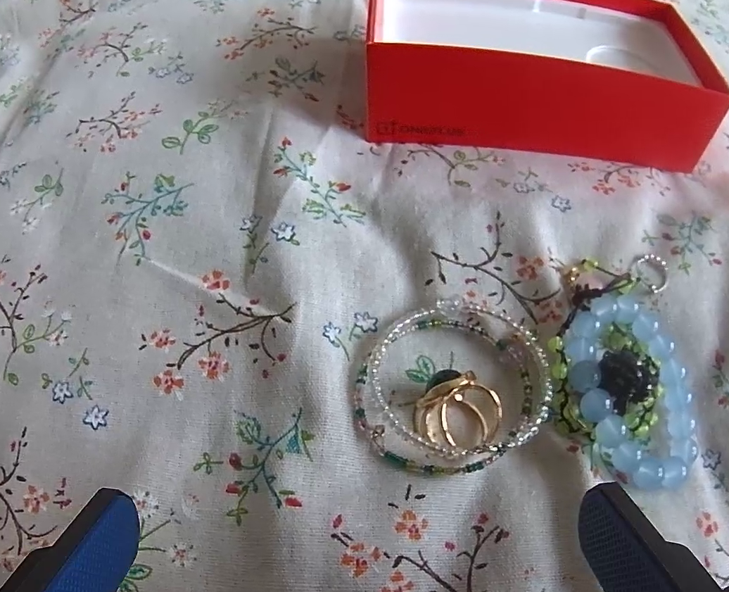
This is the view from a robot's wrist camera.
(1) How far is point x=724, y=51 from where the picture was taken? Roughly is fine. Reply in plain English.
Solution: Somewhere near 12 inches.
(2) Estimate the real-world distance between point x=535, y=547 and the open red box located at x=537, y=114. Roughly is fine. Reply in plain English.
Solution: The distance is about 7 inches.
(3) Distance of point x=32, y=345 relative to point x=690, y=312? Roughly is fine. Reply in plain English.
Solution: Roughly 11 inches in a straight line.
